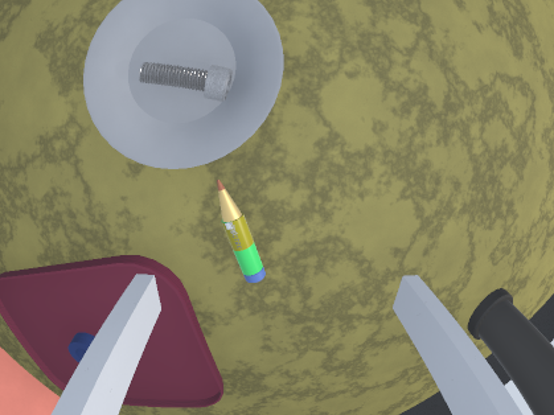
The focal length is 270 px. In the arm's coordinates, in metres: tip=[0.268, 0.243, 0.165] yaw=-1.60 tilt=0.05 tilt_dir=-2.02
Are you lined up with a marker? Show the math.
Marker: pixel (239, 237)
Where the gripper would land: (262, 193)
Offset right in the image ~ -0.018 m
Offset up in the image ~ -0.031 m
Image right, in the arm's axes = (cos(yaw), sin(yaw)) = (cos(-1.60), sin(-1.60)) = (-0.029, -1.000)
Image up, in the arm's axes = (-sin(yaw), cos(yaw)) = (1.000, -0.029)
Move = offset right * image right + offset up * image up = -0.018 * (-0.029, -1.000) + (-0.031) * (1.000, -0.029) = (-0.030, 0.019) m
Target = tip + move = (0.268, 0.243) + (-0.030, 0.019) = (0.238, 0.262) m
Distance to move = sqrt((-0.030)**2 + 0.019**2) = 0.036 m
Lined up (within 0.02 m)? 0.036 >= 0.02, so no
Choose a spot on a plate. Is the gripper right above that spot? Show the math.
Plate: pixel (188, 37)
Where the gripper would land: (262, 193)
Offset right in the image ~ -0.058 m
Offset up in the image ~ 0.124 m
Image right, in the arm's axes = (cos(yaw), sin(yaw)) = (cos(-1.60), sin(-1.60)) = (-0.029, -1.000)
Image up, in the arm's axes = (-sin(yaw), cos(yaw)) = (1.000, -0.029)
Move = offset right * image right + offset up * image up = -0.058 * (-0.029, -1.000) + 0.124 * (1.000, -0.029) = (0.126, 0.054) m
Target = tip + move = (0.268, 0.243) + (0.126, 0.054) = (0.394, 0.297) m
Distance to move = sqrt(0.126**2 + 0.054**2) = 0.137 m
Lined up (within 0.02 m)? 0.137 >= 0.02, so no
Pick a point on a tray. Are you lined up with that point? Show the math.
Tray: pixel (86, 307)
Where the gripper would land: (262, 193)
Offset right in the image ~ -0.197 m
Offset up in the image ~ -0.129 m
Image right, in the arm's axes = (cos(yaw), sin(yaw)) = (cos(-1.60), sin(-1.60)) = (-0.029, -1.000)
Image up, in the arm's axes = (-sin(yaw), cos(yaw)) = (1.000, -0.029)
Move = offset right * image right + offset up * image up = -0.197 * (-0.029, -1.000) + (-0.129) * (1.000, -0.029) = (-0.123, 0.201) m
Target = tip + move = (0.268, 0.243) + (-0.123, 0.201) = (0.145, 0.444) m
Distance to move = sqrt((-0.123)**2 + 0.201**2) = 0.236 m
Lined up (within 0.02 m)? 0.236 >= 0.02, so no
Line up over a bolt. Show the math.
Bolt: pixel (189, 78)
Where the gripper would land: (262, 193)
Offset right in the image ~ -0.052 m
Offset up in the image ~ 0.089 m
Image right, in the arm's axes = (cos(yaw), sin(yaw)) = (cos(-1.60), sin(-1.60)) = (-0.029, -1.000)
Image up, in the arm's axes = (-sin(yaw), cos(yaw)) = (1.000, -0.029)
Move = offset right * image right + offset up * image up = -0.052 * (-0.029, -1.000) + 0.089 * (1.000, -0.029) = (0.091, 0.049) m
Target = tip + move = (0.268, 0.243) + (0.091, 0.049) = (0.359, 0.292) m
Distance to move = sqrt(0.091**2 + 0.049**2) = 0.103 m
Lined up to begin with (within 0.02 m)? 0.103 >= 0.02, so no
